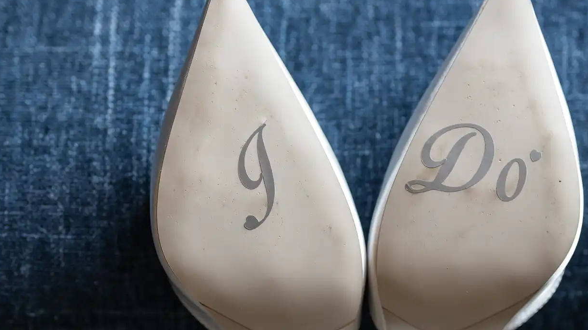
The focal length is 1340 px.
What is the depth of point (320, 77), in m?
0.560
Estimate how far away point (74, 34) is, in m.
0.565
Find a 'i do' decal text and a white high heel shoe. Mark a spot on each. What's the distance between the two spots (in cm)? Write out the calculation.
'i do' decal text: pixel (478, 173), depth ≈ 50.2 cm
White high heel shoe: pixel (466, 273), depth ≈ 50.0 cm
Gap in the image plane ≈ 3.8 cm
Depth gap = 50.2 - 50.0 = 0.2 cm
Straight-line distance = sqrt(gap in the image plane^2 + depth gap^2) = sqrt(3.8^2 + 0.2^2) = 3.8 cm
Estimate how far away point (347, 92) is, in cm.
55.8
